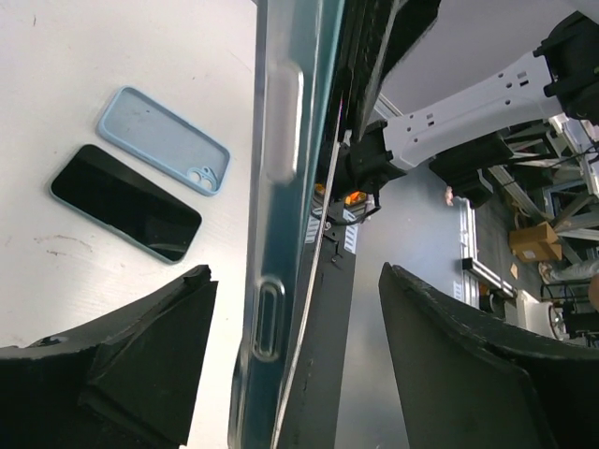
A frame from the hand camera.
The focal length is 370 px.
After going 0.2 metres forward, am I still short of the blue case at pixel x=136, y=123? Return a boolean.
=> True
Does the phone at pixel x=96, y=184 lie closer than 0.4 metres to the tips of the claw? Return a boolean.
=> True
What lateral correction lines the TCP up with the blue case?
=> Left: 0.188 metres.
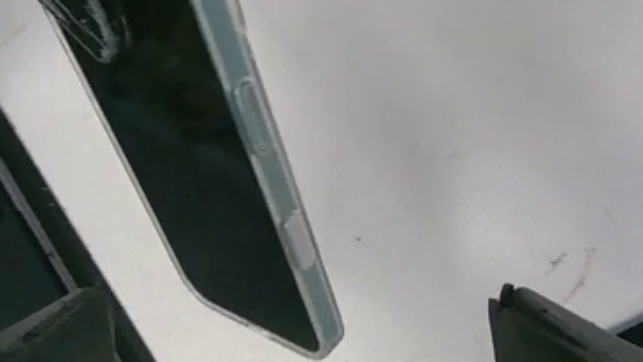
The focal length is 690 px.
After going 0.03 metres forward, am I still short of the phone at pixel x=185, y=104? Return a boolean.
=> True
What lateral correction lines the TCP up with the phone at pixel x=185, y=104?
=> Left: 0.031 metres.
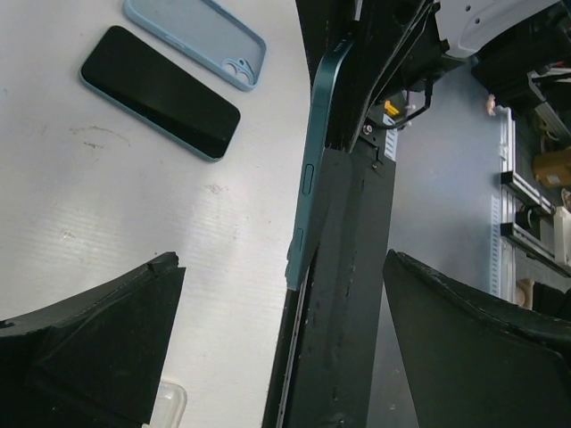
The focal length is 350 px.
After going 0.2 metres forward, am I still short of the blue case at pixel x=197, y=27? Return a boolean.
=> True
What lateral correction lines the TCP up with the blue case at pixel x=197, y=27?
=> Left: 0.099 metres.
